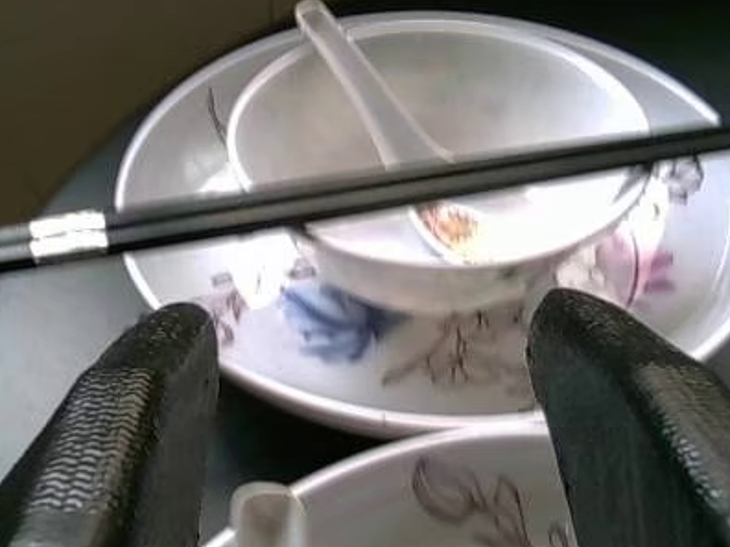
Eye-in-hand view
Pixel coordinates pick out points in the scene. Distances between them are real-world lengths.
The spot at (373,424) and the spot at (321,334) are 62 mm apart.
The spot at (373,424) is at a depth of 184 mm.
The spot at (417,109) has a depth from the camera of 288 mm.
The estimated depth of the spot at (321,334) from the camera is 242 mm.
